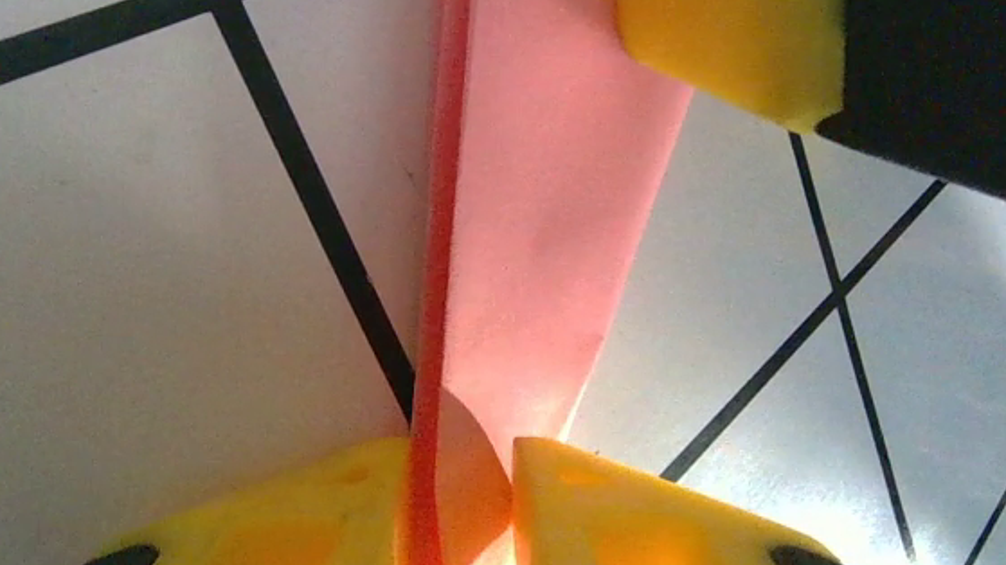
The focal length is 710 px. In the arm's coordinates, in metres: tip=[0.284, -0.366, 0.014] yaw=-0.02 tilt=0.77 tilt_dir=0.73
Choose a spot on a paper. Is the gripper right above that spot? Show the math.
Paper: at (542, 189)
Going straight down, the gripper lands at: (457, 469)
Gap right in the picture ≈ 0.015 m
Gap up in the picture ≈ 0.038 m
Picture right, in the arm's axes = (cos(yaw), sin(yaw)) = (cos(-0.02), sin(-0.02)) = (1.000, -0.020)
Picture up, in the arm's axes = (-sin(yaw), cos(yaw)) = (0.020, 1.000)
Move = gap right × picture right + gap up × picture up = 0.015 × (1.000, -0.020) + 0.038 × (0.020, 1.000) = (0.016, 0.038) m
Goal = tip + move = (0.284, -0.366) + (0.016, 0.038) = (0.300, -0.328) m
Length of the move = √(0.016² + 0.038²) = 0.041 m
Lined up (within 0.02 m)? 0.041 ≥ 0.02, so no
